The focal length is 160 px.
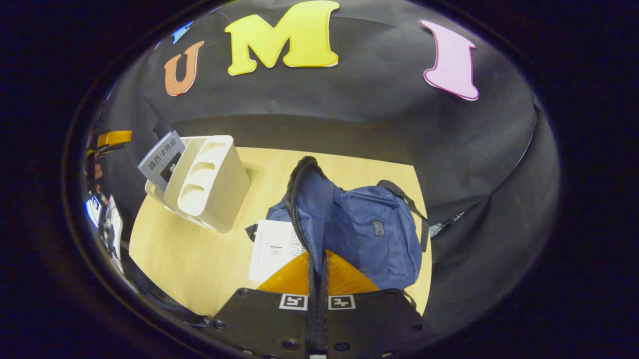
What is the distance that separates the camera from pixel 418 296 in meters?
0.309

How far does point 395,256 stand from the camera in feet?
1.089

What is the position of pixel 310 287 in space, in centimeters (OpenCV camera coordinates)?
(-0.3, 6.2, 8.2)

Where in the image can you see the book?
(161,160)

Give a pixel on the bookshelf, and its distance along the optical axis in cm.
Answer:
(214,185), 31.8 cm

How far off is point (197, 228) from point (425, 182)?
861 mm

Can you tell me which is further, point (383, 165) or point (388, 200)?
point (383, 165)

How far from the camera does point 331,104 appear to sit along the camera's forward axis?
39.2 cm

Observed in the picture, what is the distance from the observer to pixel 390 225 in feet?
1.272

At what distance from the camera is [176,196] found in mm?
372

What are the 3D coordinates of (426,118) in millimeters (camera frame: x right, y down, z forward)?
(314, -247, 341)

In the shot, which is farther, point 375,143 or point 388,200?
point 375,143

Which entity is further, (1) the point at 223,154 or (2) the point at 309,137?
(2) the point at 309,137

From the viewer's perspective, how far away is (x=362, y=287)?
0.267ft

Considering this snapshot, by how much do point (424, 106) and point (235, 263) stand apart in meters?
0.712

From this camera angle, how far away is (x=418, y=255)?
323mm

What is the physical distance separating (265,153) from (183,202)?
0.391 m

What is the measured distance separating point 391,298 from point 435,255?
121.9 cm

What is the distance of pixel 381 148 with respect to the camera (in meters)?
0.515
